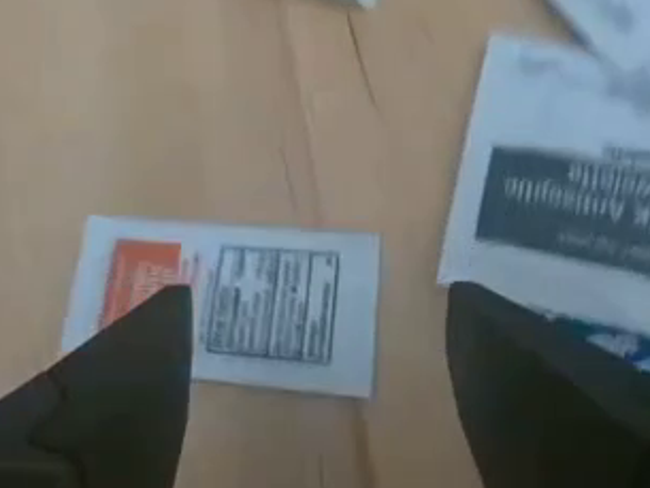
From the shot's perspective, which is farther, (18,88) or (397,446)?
(18,88)

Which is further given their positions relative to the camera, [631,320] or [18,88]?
[18,88]

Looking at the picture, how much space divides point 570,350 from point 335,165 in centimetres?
7.0

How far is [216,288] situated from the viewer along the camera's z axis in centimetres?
13.8

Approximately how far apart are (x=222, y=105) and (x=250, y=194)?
22 millimetres

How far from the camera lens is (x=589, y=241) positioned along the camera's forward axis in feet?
0.434

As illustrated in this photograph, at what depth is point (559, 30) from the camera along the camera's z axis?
145 millimetres

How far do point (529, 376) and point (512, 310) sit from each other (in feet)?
0.051

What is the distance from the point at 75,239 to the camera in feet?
0.474

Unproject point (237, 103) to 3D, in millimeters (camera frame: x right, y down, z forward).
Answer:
(-19, -31, 149)

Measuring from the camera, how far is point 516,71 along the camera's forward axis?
0.143 meters

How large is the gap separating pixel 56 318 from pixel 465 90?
3.82 inches

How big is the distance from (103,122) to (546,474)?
11.5cm

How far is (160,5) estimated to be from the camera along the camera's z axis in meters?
0.158

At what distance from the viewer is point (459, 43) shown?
147mm

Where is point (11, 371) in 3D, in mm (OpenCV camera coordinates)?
(-64, 26, 138)

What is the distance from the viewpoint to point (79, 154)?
0.150 m

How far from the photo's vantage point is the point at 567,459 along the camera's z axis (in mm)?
77

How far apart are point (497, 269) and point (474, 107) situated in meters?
0.034

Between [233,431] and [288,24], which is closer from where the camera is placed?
[233,431]

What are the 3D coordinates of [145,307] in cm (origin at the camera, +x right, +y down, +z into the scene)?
(-2.4, 0.8, 9.1)
